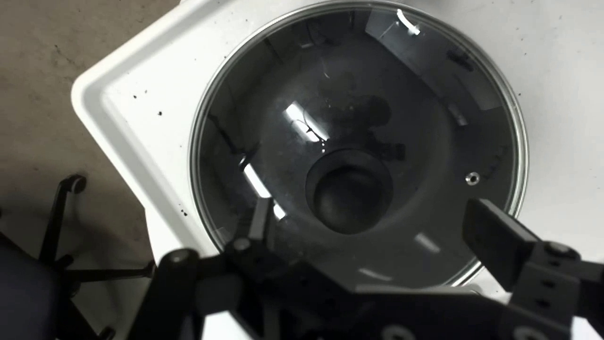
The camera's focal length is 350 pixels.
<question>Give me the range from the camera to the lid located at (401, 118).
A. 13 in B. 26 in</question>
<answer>A</answer>
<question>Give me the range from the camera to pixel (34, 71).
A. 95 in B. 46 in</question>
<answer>B</answer>
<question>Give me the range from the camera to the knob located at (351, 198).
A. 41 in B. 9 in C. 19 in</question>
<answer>B</answer>
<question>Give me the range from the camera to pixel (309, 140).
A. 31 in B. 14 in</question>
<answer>B</answer>
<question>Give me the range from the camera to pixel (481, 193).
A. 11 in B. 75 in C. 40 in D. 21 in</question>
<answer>A</answer>
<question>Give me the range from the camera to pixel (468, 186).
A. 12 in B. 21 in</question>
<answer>A</answer>
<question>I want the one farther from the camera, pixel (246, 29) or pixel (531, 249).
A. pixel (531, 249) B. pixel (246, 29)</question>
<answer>B</answer>
